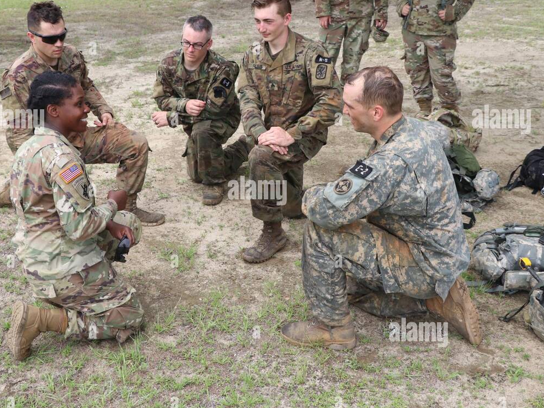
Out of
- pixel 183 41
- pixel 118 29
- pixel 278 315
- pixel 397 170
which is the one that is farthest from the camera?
pixel 118 29

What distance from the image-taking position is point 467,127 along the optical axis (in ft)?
21.7

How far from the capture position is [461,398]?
3.29 metres

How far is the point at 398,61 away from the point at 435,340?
7002 millimetres

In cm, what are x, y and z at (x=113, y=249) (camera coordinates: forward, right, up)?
(400, -110, -32)

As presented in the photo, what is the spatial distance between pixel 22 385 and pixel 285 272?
2.04 m

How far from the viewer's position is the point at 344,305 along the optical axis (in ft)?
12.1

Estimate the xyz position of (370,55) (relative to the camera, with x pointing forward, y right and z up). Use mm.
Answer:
(10285, 1722, 2612)

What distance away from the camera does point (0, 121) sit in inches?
300

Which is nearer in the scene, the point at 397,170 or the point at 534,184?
the point at 397,170

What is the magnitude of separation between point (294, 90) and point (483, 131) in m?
3.31

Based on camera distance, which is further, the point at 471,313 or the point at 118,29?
the point at 118,29

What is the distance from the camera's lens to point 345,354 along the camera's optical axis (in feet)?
11.9

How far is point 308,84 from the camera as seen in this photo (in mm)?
4915

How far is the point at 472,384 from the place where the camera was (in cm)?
339

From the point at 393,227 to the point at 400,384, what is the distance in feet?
3.05

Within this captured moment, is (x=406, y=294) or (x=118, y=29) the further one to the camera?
(x=118, y=29)

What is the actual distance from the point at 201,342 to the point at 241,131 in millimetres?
3995

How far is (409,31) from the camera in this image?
6.94 meters

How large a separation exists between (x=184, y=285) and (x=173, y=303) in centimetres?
25

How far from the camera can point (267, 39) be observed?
4832 millimetres

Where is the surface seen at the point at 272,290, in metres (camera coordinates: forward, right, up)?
(4.32, 0.01, -0.65)

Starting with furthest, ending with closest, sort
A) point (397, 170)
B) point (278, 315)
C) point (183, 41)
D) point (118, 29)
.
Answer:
point (118, 29)
point (183, 41)
point (278, 315)
point (397, 170)
